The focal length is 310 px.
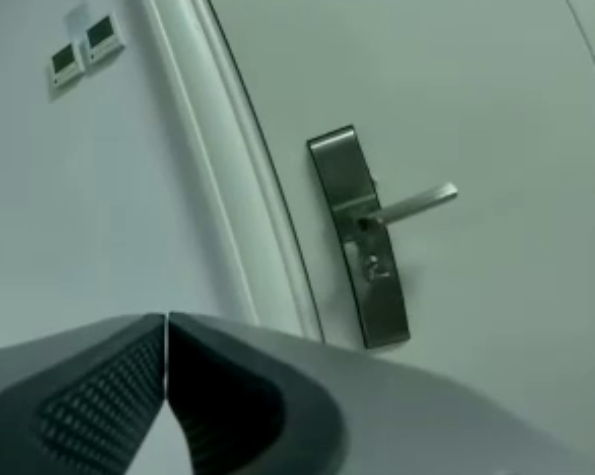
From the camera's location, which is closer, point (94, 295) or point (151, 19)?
point (151, 19)

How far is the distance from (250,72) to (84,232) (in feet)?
1.47

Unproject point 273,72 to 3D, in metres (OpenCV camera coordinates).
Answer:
(-0.023, -0.248, 0.432)

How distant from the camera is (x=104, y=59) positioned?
0.43 metres

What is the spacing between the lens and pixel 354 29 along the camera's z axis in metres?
0.41

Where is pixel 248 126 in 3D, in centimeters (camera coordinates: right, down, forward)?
(-6.8, -16.8, 45.3)

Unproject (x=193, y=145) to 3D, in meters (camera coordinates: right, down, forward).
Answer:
(-0.152, -0.140, 0.438)

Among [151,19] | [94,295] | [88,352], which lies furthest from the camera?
[94,295]

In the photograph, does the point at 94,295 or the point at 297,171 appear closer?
the point at 297,171

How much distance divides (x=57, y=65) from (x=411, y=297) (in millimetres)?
787

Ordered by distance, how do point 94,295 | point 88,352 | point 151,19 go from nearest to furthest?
1. point 88,352
2. point 151,19
3. point 94,295

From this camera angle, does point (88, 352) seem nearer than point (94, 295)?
Yes

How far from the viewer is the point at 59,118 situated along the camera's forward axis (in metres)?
0.47

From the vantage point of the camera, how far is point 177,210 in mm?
490

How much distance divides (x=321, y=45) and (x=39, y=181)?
24.98 inches

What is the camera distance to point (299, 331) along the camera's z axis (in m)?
0.51

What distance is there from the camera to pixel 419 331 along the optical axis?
1.663ft

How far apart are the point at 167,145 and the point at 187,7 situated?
247 mm

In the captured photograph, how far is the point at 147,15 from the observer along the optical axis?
39.1 cm

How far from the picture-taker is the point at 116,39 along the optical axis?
41.5 cm

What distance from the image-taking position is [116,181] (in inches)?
19.18

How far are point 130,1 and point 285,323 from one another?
64.5 cm

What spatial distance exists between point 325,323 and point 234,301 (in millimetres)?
149
